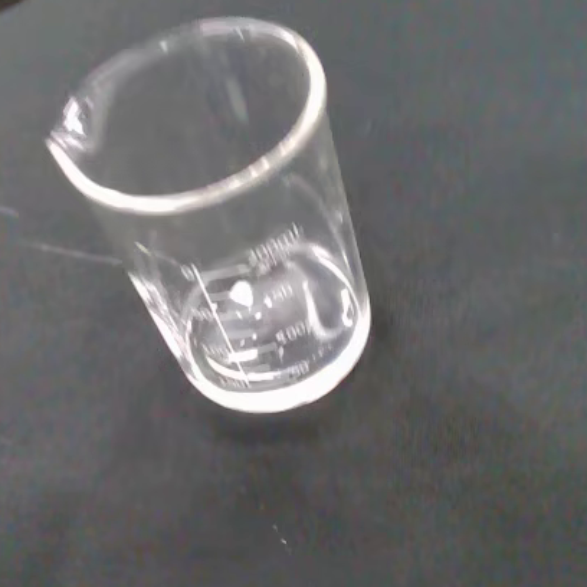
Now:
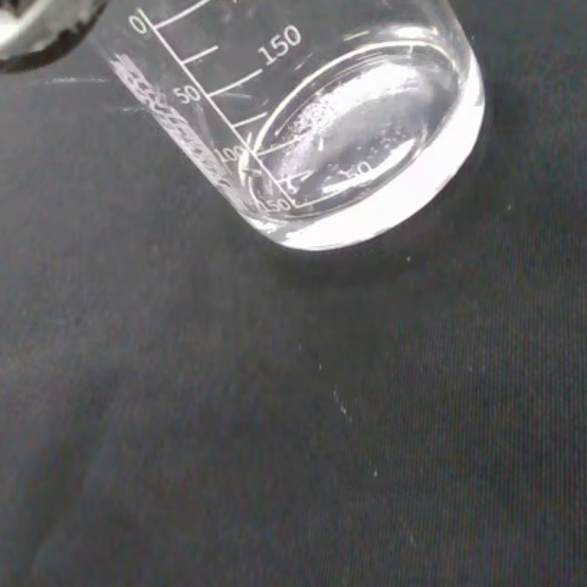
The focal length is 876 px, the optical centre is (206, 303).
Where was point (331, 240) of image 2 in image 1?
[259, 407]
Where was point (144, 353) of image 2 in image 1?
[99, 479]
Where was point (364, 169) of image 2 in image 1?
[298, 361]
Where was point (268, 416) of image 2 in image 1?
[221, 543]
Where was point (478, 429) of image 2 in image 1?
[385, 564]
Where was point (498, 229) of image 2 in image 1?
[386, 415]
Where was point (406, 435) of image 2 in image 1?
[333, 565]
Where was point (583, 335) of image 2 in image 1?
[450, 502]
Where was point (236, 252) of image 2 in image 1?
[176, 401]
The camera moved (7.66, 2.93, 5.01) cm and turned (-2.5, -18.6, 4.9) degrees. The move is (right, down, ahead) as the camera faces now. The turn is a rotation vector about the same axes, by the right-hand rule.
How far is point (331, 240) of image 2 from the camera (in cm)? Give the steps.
In image 1: (259, 407)
Lens distortion: small
With the camera's turn undone = (259, 407) rotated by (2.5, 18.6, -4.9) degrees = (568, 357)
Parallax in x = 568 − 331 = 237 px
Pixels from centre = 568 − 206 = 362 px
Depth = (focal length × move right − pixels from centre × move ahead) ÷ parallax = (876 × 7.66 − 362 × 5.01) ÷ 237 = (6710.16 − 1813.62) ÷ 237 = 4896.54 ÷ 237 = 20.7 cm
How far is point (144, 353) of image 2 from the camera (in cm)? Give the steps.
In image 1: (99, 479)
Lens distortion: small
With the camera's turn undone = (99, 479) rotated by (2.5, 18.6, -4.9) degrees = (400, 438)
Parallax in x = 400 − 144 = 256 px
Pixels from centre = 400 − 206 = 194 px
Depth = (focal length × move right − pixels from centre × move ahead) ÷ parallax = (876 × 7.66 − 194 × 5.01) ÷ 256 = (6710.16 − 971.94) ÷ 256 = 5738.22 ÷ 256 = 22.4 cm
